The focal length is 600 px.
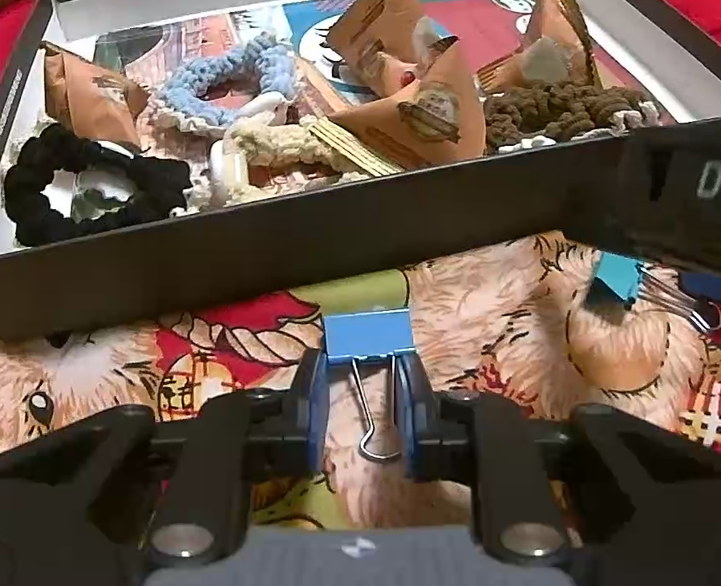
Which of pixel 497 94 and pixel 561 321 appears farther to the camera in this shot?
pixel 497 94

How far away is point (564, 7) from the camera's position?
228mm

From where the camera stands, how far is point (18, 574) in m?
0.052

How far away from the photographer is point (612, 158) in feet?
0.608

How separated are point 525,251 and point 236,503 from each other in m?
0.154

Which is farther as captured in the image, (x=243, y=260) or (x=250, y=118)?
(x=250, y=118)

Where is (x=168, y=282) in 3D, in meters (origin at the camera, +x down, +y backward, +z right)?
(-0.002, -0.176, -0.059)

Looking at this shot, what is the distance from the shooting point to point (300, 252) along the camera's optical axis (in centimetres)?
18.0

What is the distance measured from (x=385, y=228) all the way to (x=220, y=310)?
2.30 inches

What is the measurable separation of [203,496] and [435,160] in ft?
0.478

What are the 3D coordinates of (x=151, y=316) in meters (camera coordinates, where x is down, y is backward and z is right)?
(0.009, -0.186, -0.067)

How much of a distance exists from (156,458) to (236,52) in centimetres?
21.1

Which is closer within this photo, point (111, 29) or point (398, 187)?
point (398, 187)

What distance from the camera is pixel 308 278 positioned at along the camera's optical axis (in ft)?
0.623

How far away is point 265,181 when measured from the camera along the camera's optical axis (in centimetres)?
20.6

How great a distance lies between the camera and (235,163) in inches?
7.84

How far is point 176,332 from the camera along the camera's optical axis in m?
0.184

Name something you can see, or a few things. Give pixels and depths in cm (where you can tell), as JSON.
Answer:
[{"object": "blue binder clip", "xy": [367, 337]}, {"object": "black box", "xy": [239, 251], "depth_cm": 17.3}]
